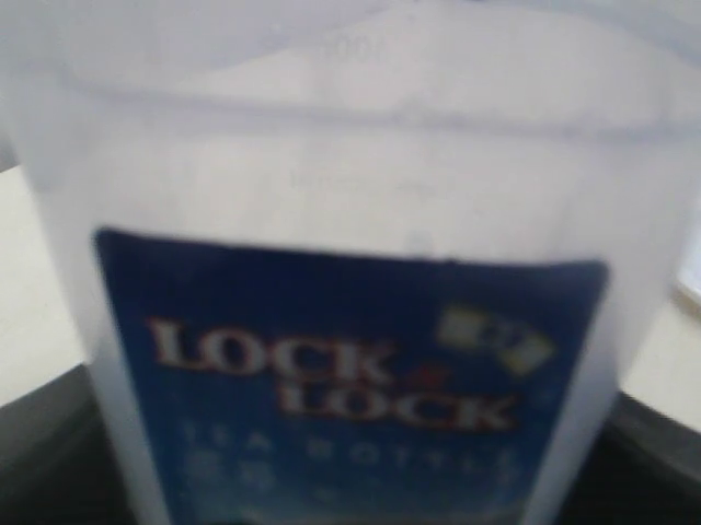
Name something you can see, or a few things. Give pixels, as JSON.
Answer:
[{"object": "container", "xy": [351, 164]}]

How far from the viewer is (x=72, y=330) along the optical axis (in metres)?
0.21

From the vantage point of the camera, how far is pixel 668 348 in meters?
0.19

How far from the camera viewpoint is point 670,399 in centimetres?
17.2

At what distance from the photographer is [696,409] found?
16.8cm

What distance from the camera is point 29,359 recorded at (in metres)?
0.20

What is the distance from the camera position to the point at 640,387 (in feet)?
0.58

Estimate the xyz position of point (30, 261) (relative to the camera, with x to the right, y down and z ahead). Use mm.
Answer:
(-149, 11, 256)

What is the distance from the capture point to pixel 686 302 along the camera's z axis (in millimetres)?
209

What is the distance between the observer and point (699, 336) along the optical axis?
0.19 metres

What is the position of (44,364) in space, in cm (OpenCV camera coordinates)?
(-11.1, 4.6, 19.9)
